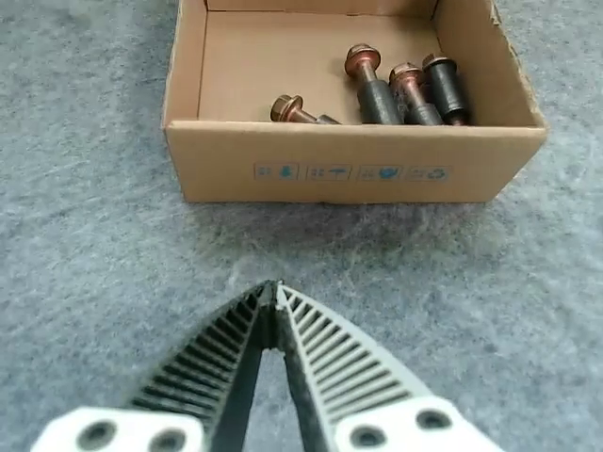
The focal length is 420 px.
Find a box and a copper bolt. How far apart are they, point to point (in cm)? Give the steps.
Box: pixel (243, 52), depth ≈ 25.1 cm
Copper bolt: pixel (363, 60), depth ≈ 23.4 cm
Offset across the image ≈ 6.9 cm
Depth offset = 25.1 − 23.4 = 1.7 cm
Distance = √(offset across the image² + depth offset²) = √(6.9² + 1.7²) = 7.1 cm
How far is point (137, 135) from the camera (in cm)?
21.9
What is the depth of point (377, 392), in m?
0.086
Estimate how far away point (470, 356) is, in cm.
17.2
